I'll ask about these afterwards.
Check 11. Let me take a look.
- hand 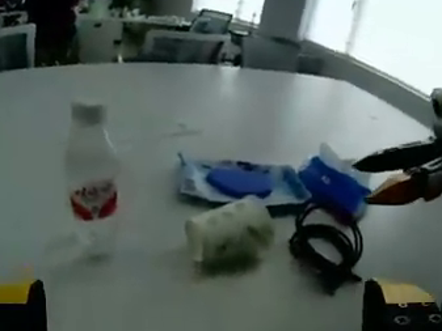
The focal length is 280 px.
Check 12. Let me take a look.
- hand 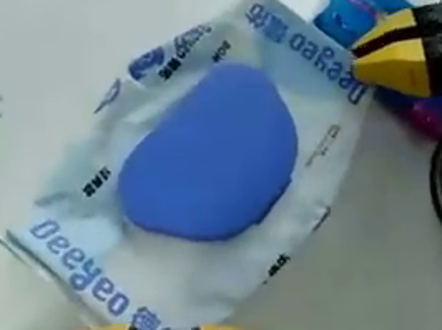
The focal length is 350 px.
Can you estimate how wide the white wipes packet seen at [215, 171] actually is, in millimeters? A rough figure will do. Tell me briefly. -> It measures about 137 mm.
